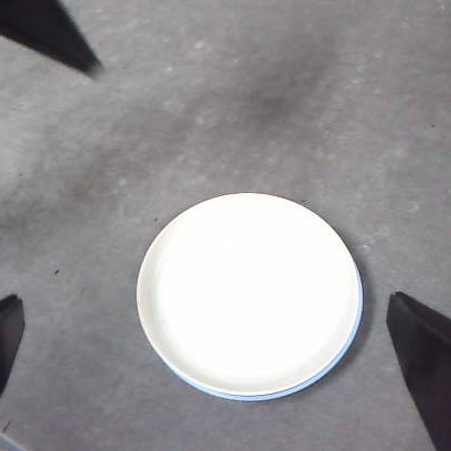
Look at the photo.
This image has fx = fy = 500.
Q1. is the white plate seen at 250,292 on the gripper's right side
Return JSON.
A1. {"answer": true}

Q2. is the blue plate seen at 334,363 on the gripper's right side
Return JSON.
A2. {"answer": true}

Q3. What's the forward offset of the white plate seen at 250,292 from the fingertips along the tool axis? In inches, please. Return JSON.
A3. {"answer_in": 12}

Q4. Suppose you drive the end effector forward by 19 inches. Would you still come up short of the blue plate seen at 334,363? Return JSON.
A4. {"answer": false}

